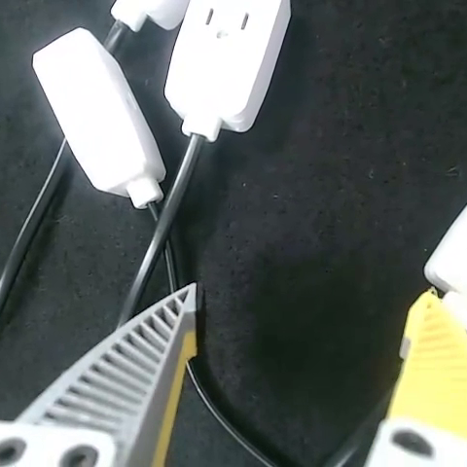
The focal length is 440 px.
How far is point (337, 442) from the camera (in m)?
0.133
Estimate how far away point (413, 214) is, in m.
0.138
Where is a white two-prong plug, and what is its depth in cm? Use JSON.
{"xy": [99, 116], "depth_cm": 13.8}
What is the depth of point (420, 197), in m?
0.138
